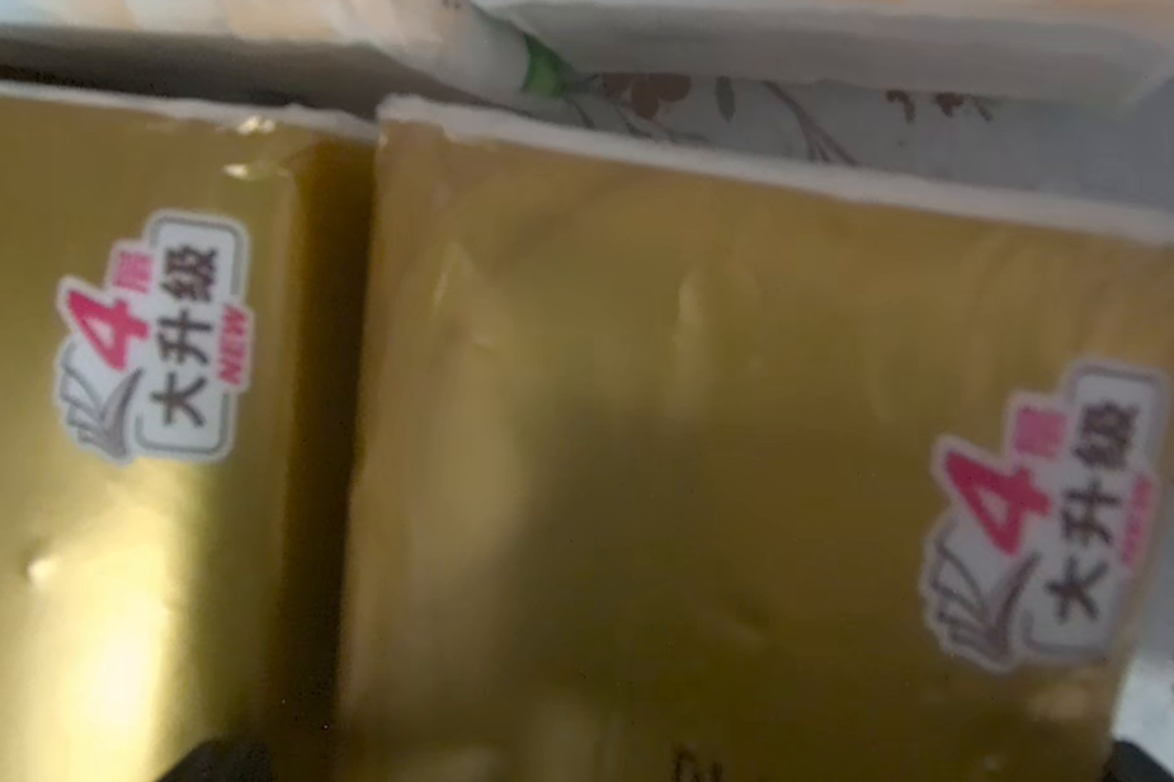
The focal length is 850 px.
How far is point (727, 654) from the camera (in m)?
0.078
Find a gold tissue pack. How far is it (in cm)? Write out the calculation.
Location: (612, 772)
Edges: (345, 593), (1125, 656)
Size in pixels = √((1125 − 345)² + (656 − 593)²) = 783 px
Actual size ≈ 7.4 cm
Depth = focal length × actual size / size in pixels = 850 × 7.4 / 783 = 8.0 cm
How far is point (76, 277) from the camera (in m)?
0.091
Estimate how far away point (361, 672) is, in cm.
8.8
